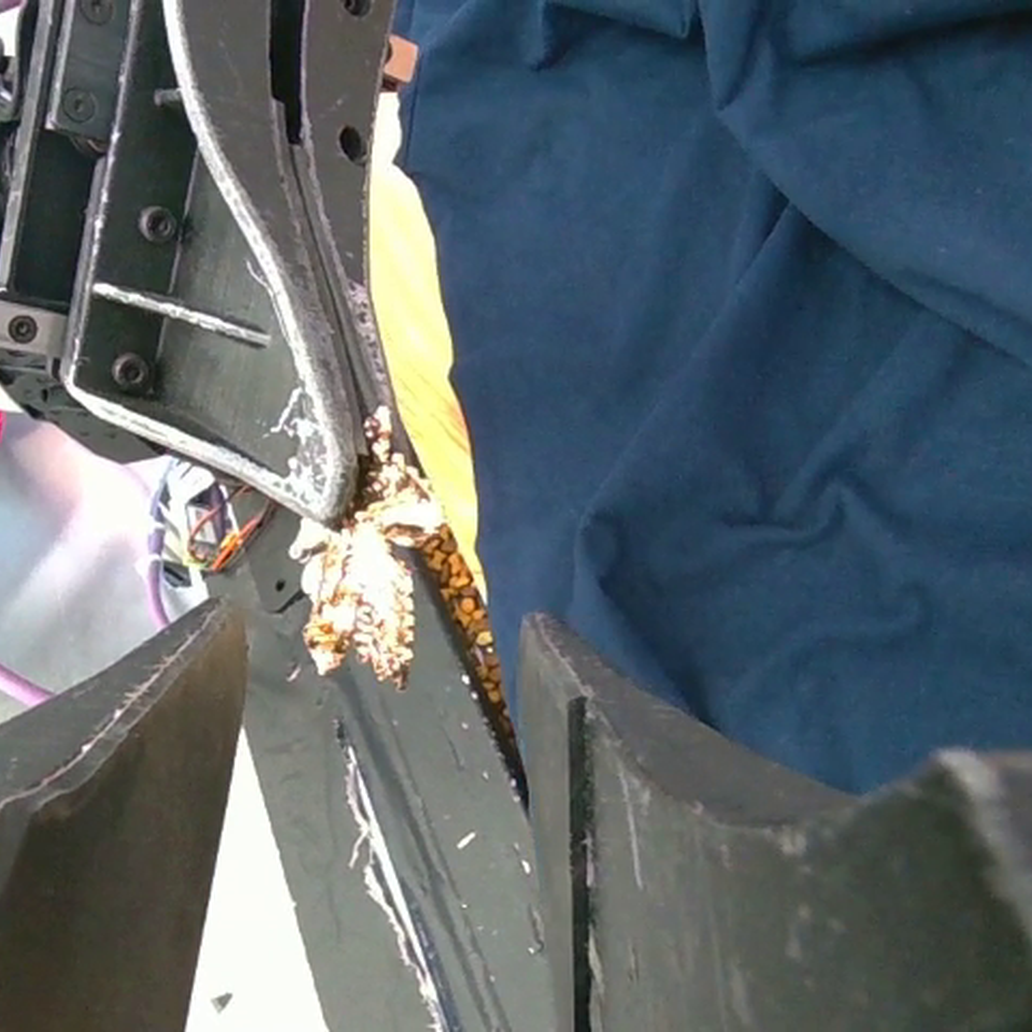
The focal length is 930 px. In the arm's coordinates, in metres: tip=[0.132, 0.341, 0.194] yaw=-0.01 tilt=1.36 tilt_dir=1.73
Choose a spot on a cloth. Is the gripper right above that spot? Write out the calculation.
Cloth: pixel (889, 284)
Spot straight below the gripper: (771, 758)
Gap right in the image ≈ 0.063 m
Gap up in the image ≈ 0.139 m
Image right, in the arm's axes = (cos(yaw), sin(yaw)) = (cos(-0.01), sin(-0.01)) = (1.000, -0.010)
Image up, in the arm's axes = (-sin(yaw), cos(yaw)) = (0.010, 1.000)
Move = gap right · image right + gap up · image up = 0.063 · (1.000, -0.010) + 0.139 · (0.010, 1.000) = (0.064, 0.138) m
Goal = tip + move = (0.132, 0.341) + (0.064, 0.138) = (0.196, 0.479) m
Length of the move = √(0.064² + 0.138²) = 0.152 m
Lined up (within 0.02 m)? 0.152 ≥ 0.02, so no
